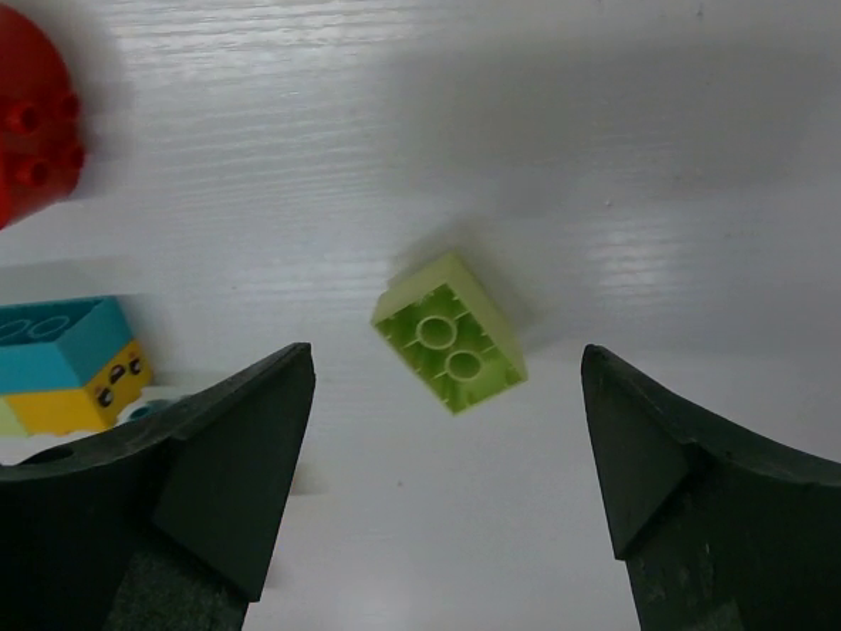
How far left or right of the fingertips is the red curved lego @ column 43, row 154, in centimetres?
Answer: 11.9 cm to the left
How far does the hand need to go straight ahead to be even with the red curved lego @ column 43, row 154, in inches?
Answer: 2.0 in
